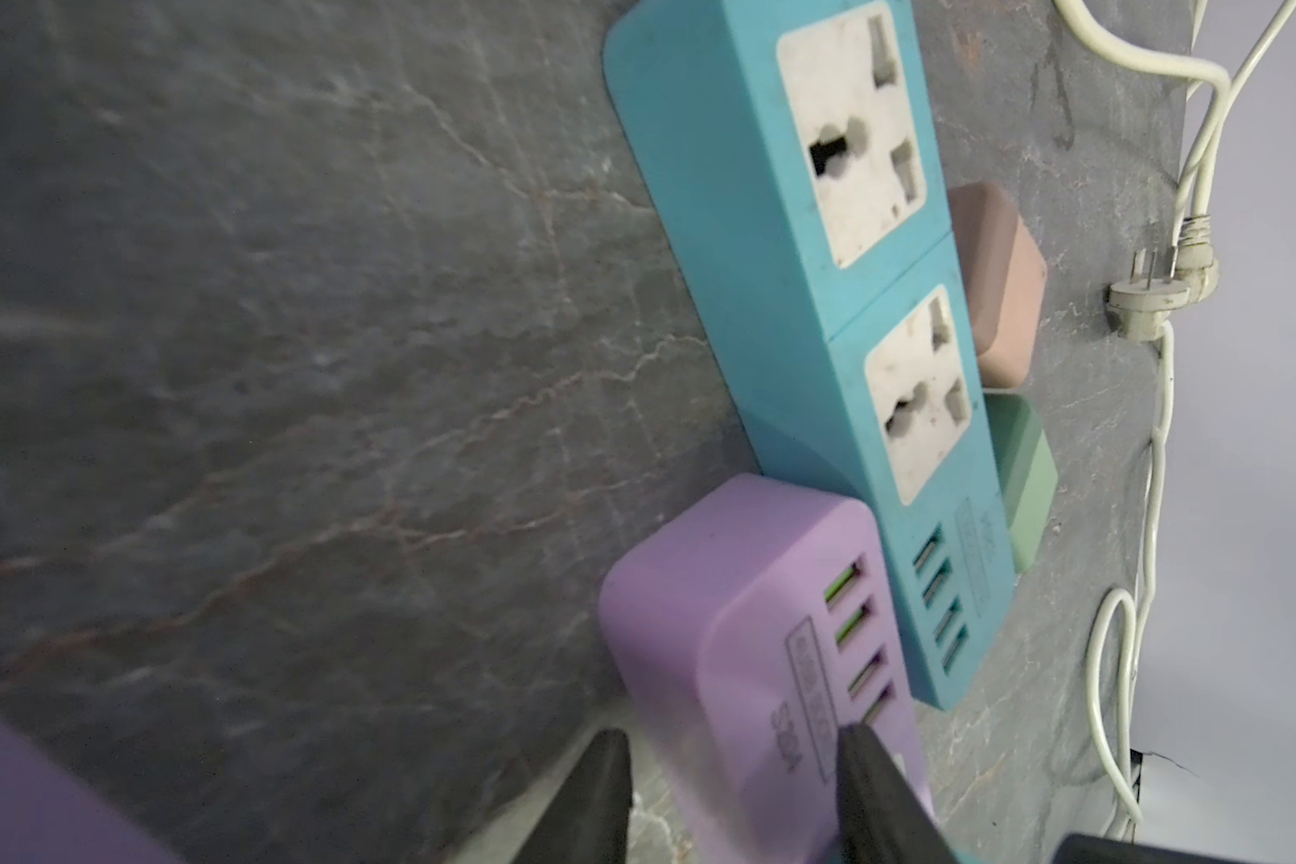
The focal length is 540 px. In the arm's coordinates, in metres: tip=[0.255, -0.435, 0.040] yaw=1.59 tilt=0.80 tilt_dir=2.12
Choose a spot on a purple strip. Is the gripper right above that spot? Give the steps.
Purple strip: at (692, 579)
Spot straight below the gripper: (717, 765)
Gap right in the picture ≈ -0.002 m
Gap up in the picture ≈ 0.031 m
Picture right, in the arm's axes = (cos(yaw), sin(yaw)) = (cos(1.59), sin(1.59)) = (-0.019, 1.000)
Picture up, in the arm's axes = (-sin(yaw), cos(yaw)) = (-1.000, -0.019)
Move = gap right × picture right + gap up × picture up = -0.002 × (-0.019, 1.000) + 0.031 × (-1.000, -0.019) = (-0.031, -0.003) m
Target = tip + move = (0.255, -0.435) + (-0.031, -0.003) = (0.224, -0.438) m
Length of the move = √((-0.031)² + (-0.003)²) = 0.031 m
Lined up (within 0.02 m)? 0.031 ≥ 0.02, so no
